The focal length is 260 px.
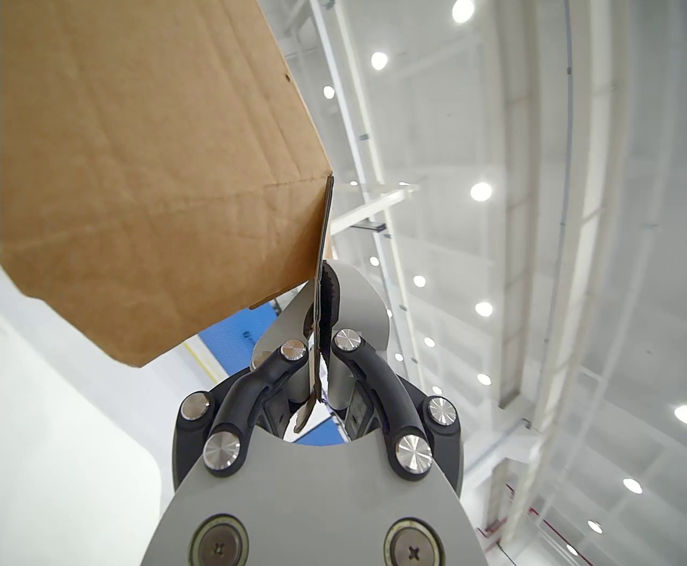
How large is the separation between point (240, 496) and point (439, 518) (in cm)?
4.1

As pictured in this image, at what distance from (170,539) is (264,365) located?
1.67 inches

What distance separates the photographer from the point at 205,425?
0.07 metres

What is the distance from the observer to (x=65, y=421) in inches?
13.06

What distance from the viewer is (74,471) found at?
0.994 feet

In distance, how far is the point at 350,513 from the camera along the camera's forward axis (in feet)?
0.16

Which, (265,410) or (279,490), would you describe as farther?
(265,410)

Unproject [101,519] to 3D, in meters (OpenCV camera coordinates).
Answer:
(-0.287, 0.318, 0.297)

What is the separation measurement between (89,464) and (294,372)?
0.46 metres

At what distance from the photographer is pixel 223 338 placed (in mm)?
3143

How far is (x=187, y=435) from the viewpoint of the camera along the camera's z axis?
2.57 inches

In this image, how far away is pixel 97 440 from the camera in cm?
36.4

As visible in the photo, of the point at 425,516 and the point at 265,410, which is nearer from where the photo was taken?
the point at 425,516

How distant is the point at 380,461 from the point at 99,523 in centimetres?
46.7

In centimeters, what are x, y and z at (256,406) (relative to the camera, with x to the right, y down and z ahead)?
(-1.9, 3.6, 6.9)

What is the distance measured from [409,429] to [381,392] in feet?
0.04

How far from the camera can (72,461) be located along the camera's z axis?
309mm

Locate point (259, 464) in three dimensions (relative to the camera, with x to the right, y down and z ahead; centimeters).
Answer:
(-1.5, 4.3, 5.6)

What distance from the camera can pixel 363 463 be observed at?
5.6cm
